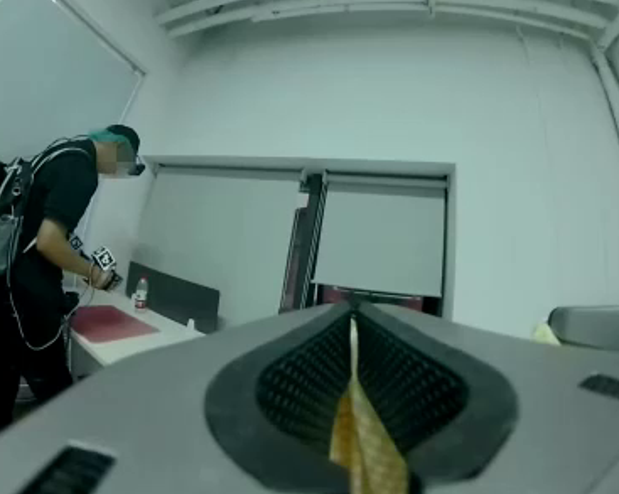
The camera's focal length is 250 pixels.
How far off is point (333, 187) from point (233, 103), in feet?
My estimate is 3.0 ft.

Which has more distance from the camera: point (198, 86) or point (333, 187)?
Point (198, 86), by depth.

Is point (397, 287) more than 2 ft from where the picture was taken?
Yep

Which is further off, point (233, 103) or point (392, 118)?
Point (233, 103) is farther.

